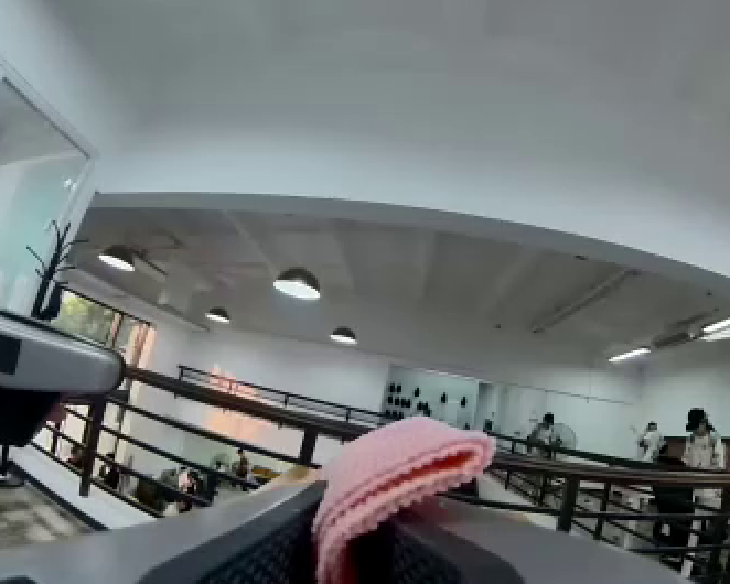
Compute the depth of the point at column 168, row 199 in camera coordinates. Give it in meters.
2.07 meters
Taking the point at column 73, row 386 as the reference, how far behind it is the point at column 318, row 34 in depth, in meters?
2.16 meters
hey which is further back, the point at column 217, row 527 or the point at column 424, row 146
the point at column 424, row 146
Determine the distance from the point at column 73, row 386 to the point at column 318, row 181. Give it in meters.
1.86 meters
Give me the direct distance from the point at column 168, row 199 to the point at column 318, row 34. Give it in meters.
1.73 meters
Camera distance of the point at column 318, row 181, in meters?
1.87 meters
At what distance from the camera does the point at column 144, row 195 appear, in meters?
2.04 meters
